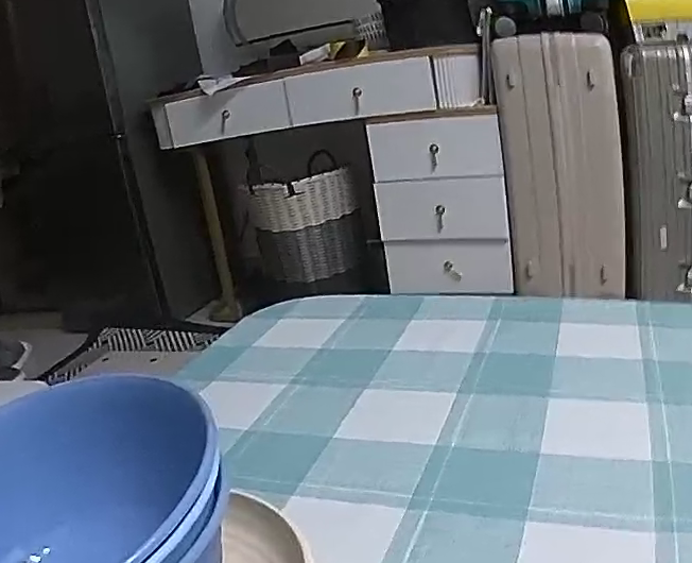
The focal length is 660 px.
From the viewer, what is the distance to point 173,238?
205.8cm

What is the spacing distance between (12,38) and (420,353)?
197.1cm

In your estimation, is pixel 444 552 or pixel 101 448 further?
pixel 444 552

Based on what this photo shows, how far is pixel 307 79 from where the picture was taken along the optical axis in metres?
1.667

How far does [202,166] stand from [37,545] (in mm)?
1767

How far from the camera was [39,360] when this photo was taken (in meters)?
2.008

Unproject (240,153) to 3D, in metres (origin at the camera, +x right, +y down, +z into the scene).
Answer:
(-0.338, -0.429, 2.113)

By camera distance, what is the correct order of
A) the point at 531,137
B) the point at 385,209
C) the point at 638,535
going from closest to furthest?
the point at 638,535
the point at 531,137
the point at 385,209

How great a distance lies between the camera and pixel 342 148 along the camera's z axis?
215.4cm

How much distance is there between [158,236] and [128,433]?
1790mm

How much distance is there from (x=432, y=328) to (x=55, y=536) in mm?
430

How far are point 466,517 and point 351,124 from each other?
1.888 m

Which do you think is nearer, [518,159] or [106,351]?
[518,159]

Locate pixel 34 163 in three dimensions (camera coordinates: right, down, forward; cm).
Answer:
(-105.7, -45.1, 206.5)

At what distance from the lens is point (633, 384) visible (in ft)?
1.592

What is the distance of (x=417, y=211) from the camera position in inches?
66.91

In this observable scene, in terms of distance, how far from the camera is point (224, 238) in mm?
2072

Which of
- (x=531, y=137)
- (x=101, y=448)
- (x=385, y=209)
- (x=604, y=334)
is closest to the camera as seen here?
(x=101, y=448)

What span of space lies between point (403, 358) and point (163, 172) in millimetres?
1614

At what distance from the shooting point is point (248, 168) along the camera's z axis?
6.959ft

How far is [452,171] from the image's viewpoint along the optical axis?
1.630 metres

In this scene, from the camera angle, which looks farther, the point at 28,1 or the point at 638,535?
the point at 28,1

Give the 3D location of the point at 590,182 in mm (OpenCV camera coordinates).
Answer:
(590, -258, 1497)
